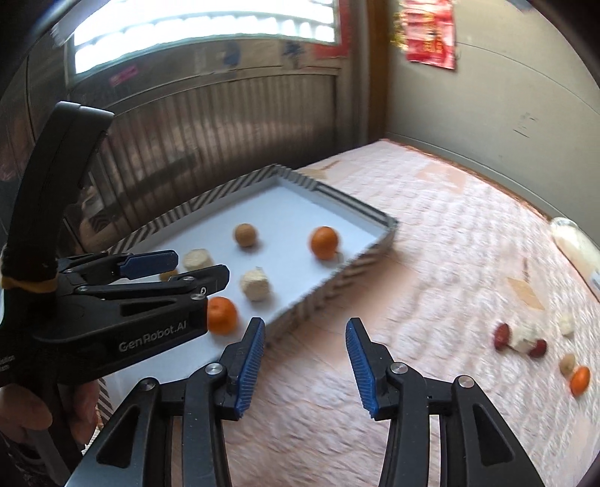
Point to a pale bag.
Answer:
[574,244]

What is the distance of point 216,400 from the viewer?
0.062 m

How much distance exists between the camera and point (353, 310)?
0.197 metres

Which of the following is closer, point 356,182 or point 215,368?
point 215,368

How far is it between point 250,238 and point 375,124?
67.9cm

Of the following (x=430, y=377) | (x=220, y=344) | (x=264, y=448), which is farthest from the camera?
(x=220, y=344)

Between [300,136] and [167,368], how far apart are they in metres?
0.563

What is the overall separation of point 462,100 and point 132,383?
3.037 ft

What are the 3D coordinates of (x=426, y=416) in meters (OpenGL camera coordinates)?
(0.037, -0.045, -0.050)

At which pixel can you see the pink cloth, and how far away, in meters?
(431, 262), 0.230 meters

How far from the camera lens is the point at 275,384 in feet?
0.508

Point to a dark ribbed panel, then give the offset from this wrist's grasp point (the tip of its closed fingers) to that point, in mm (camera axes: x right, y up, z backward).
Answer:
[225, 124], offset (-148, 312, -240)

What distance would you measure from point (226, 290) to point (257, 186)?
0.636ft

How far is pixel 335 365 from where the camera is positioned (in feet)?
0.535

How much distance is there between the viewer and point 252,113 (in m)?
0.397

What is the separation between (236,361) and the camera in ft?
0.263

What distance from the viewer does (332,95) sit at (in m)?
0.511

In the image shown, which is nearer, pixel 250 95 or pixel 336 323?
pixel 336 323

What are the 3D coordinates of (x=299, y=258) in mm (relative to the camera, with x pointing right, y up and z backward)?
(-1, 8, -242)

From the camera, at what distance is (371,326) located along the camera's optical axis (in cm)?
18.5
